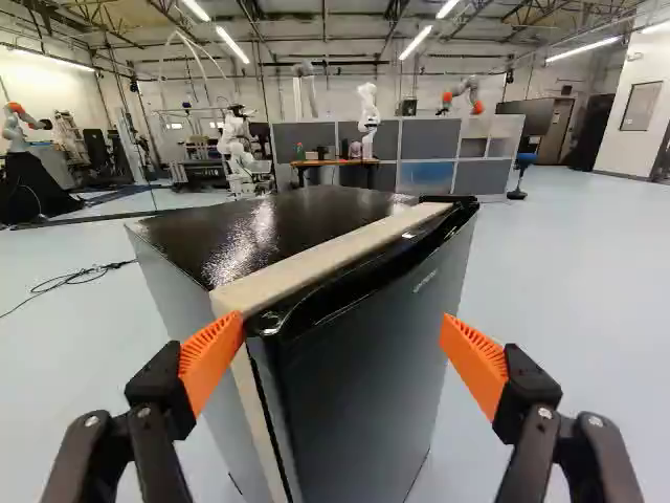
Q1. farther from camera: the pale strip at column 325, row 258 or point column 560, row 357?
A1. point column 560, row 357

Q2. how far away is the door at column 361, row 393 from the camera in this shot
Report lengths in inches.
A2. approximately 11.4 in

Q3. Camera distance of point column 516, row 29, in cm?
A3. approximately 708.9 cm

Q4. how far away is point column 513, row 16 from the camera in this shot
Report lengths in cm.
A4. approximately 683.3 cm

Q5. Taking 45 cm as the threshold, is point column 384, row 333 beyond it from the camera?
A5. no

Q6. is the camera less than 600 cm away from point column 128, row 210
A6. yes

